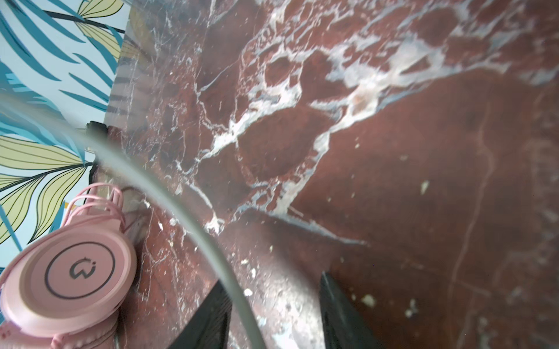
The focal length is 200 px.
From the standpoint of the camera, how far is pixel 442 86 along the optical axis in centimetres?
8.1

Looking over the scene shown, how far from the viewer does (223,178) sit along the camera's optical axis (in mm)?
163

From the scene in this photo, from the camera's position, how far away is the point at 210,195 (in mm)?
171

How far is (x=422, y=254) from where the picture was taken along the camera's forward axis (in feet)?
0.25

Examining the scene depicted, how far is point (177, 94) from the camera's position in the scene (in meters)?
0.25

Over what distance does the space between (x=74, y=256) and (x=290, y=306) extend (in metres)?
0.24

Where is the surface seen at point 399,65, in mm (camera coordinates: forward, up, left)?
(92, 46, -59)

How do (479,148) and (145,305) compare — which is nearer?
(479,148)

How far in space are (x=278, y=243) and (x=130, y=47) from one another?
56.6cm

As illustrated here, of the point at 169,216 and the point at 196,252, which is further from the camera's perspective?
the point at 169,216

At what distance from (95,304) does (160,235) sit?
81 millimetres

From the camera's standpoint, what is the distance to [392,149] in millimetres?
89

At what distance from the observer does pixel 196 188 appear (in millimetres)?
187

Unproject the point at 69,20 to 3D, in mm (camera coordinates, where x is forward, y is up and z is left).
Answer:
(493, 353, 514)

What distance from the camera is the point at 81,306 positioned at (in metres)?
0.19

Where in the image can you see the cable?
(178, 207)

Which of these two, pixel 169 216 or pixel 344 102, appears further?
pixel 169 216

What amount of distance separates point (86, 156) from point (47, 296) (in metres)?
0.53
